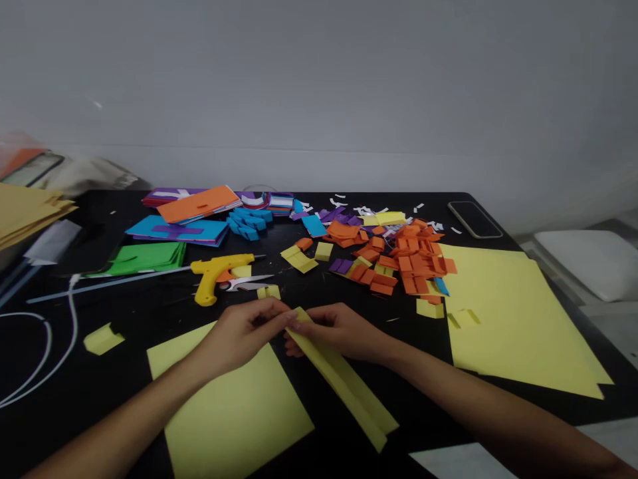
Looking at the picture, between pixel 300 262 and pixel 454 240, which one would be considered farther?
pixel 454 240

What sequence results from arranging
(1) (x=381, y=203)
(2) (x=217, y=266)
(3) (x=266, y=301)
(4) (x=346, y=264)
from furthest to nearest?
(1) (x=381, y=203) → (4) (x=346, y=264) → (2) (x=217, y=266) → (3) (x=266, y=301)

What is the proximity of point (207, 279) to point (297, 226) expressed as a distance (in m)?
0.234

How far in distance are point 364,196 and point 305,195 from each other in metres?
0.160

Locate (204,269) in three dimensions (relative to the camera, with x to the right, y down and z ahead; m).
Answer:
(-0.192, 0.065, 0.348)

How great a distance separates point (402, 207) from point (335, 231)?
225 mm

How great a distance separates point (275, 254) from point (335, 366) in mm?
255

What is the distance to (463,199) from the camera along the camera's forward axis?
1.935 ft

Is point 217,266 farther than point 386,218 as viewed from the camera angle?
No

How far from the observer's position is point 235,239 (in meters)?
0.456

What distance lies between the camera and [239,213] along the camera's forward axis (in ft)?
1.427

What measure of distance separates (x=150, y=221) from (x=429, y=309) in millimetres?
563

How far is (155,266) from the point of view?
352 millimetres

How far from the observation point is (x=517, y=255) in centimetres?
48.0

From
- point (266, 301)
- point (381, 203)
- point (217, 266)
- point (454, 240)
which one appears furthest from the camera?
point (381, 203)

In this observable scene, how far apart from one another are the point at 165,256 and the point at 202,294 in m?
0.127

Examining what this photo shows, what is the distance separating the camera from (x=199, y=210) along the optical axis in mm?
421

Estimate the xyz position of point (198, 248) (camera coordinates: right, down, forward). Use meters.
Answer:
(-0.247, 0.024, 0.424)

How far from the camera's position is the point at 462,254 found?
1.573 feet

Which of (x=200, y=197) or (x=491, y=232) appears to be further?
(x=491, y=232)

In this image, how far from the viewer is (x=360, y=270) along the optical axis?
389mm

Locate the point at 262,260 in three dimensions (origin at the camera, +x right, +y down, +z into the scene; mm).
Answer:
(-110, 55, 406)

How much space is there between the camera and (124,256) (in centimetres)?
36.3
